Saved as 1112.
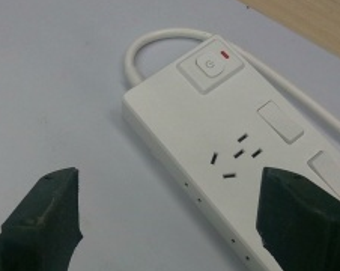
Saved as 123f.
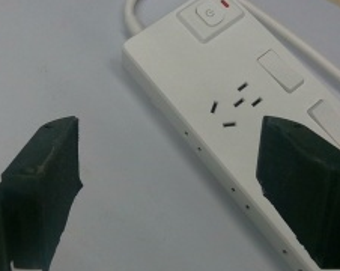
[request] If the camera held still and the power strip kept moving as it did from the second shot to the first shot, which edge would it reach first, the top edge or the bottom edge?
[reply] The bottom edge.
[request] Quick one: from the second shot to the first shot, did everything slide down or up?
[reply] Down.
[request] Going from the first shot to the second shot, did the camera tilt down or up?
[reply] Down.
